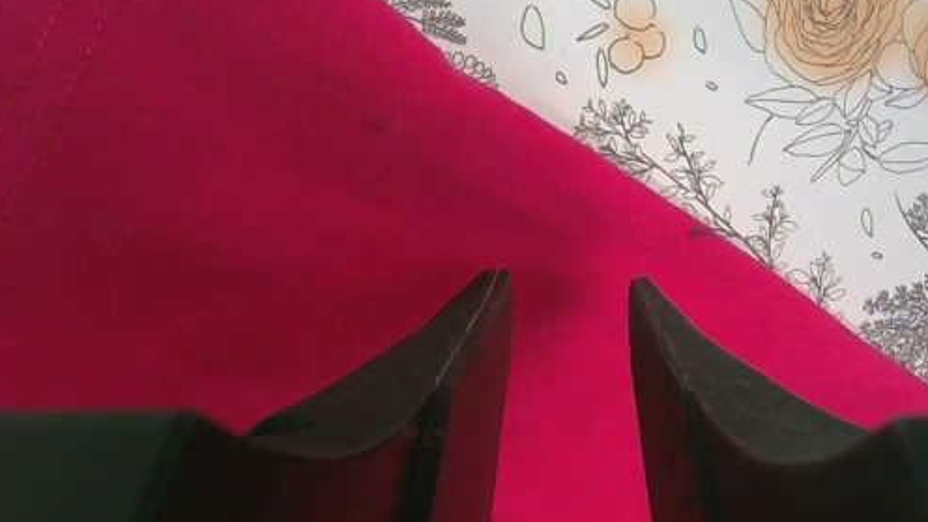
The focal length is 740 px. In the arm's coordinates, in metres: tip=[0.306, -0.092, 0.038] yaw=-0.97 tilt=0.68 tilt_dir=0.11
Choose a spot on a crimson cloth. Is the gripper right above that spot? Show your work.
Crimson cloth: at (246, 178)
Where the gripper would land: (539, 265)
Gap right in the image ≈ -0.058 m
Gap up in the image ≈ 0.025 m
Image right, in the arm's axes = (cos(yaw), sin(yaw)) = (cos(-0.97), sin(-0.97)) = (0.565, -0.825)
Image up, in the arm's axes = (-sin(yaw), cos(yaw)) = (0.825, 0.565)
Move = gap right × image right + gap up × image up = -0.058 × (0.565, -0.825) + 0.025 × (0.825, 0.565) = (-0.012, 0.062) m
Goal = tip + move = (0.306, -0.092) + (-0.012, 0.062) = (0.294, -0.030) m
Length of the move = √((-0.012)² + 0.062²) = 0.063 m
Lined up (within 0.02 m)? 0.063 ≥ 0.02, so no
